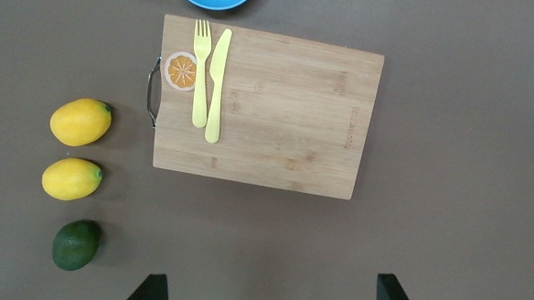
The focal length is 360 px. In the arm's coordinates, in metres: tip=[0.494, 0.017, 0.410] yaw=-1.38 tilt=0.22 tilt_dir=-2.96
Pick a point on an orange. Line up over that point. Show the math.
Orange: at (181, 63)
Spot straight below the gripper: (289, 110)
Offset right in the image ≈ -0.156 m
Offset up in the image ≈ 0.074 m
Image right, in the arm's axes = (cos(yaw), sin(yaw)) = (cos(-1.38), sin(-1.38)) = (0.190, -0.982)
Image up, in the arm's axes = (-sin(yaw), cos(yaw)) = (0.982, 0.190)
Move = offset right * image right + offset up * image up = -0.156 * (0.190, -0.982) + 0.074 * (0.982, 0.190) = (0.043, 0.167) m
Goal = tip + move = (0.494, 0.017) + (0.043, 0.167) = (0.537, 0.184) m
Distance to move = sqrt(0.043^2 + 0.167^2) = 0.172 m
Lined up already (within 0.02 m)? 0.172 >= 0.02, so no
